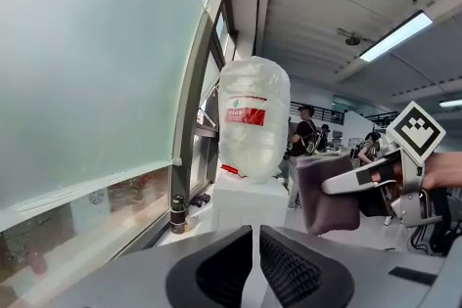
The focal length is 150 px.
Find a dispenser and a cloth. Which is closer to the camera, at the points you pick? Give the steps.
Dispenser: pixel (247, 203), depth ≈ 50.2 cm
Cloth: pixel (324, 198), depth ≈ 20.3 cm
Comparison: 20.3 < 50.2
Answer: cloth
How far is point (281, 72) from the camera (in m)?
0.506
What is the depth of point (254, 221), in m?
0.513
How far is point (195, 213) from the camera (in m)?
1.097
